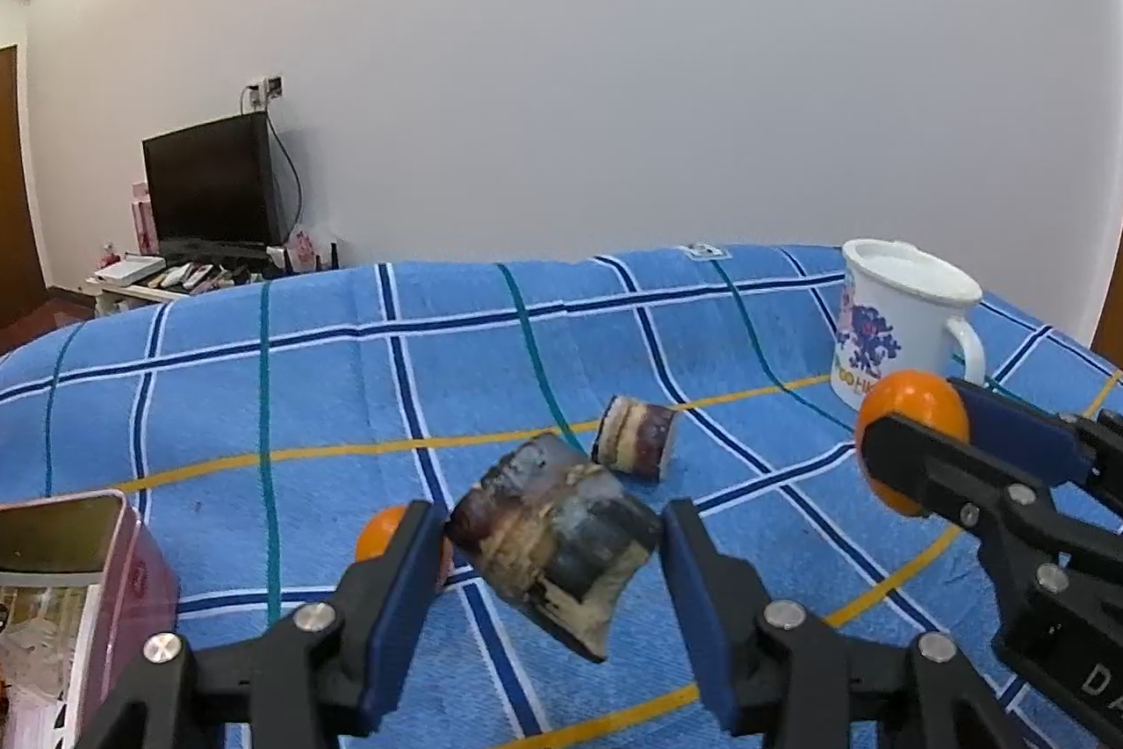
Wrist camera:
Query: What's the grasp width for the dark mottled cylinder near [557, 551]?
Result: About 3.7 centimetres
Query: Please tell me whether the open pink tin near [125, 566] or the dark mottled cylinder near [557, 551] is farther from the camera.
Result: The open pink tin
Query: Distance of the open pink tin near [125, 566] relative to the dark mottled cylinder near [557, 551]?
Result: About 15.5 centimetres
